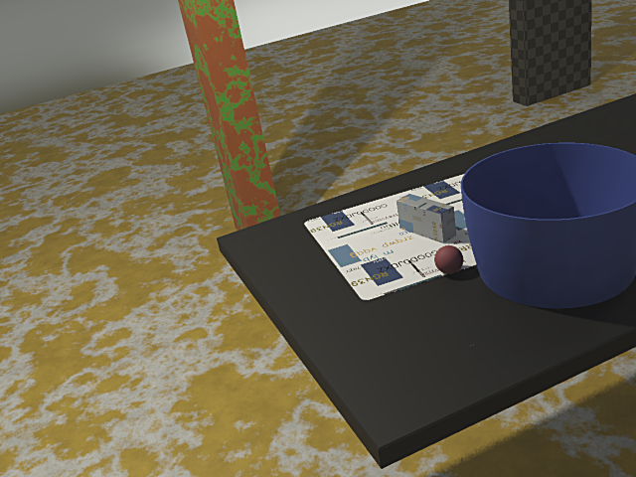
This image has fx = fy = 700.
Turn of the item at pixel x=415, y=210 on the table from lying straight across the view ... 50°
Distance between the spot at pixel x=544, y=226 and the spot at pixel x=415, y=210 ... 291 mm
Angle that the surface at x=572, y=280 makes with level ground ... 81°
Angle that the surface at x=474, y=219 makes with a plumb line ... 3°
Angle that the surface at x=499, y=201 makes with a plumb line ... 7°
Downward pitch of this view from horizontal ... 27°
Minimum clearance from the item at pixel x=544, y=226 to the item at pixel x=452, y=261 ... 15 mm
